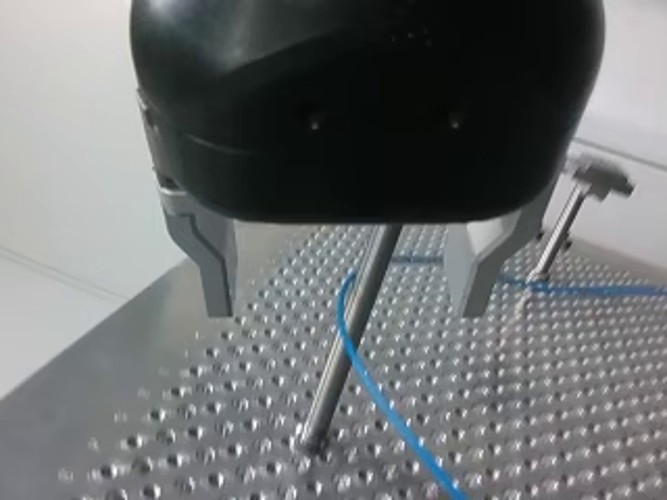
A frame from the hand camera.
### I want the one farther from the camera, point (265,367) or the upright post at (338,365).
Point (265,367)

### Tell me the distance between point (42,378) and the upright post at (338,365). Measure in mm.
141 millimeters

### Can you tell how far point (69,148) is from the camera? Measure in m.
1.396 meters

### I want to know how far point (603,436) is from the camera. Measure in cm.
38.6 centimeters

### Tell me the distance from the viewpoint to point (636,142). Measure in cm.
119.1 centimeters

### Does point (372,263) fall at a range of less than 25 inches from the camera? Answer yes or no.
Yes

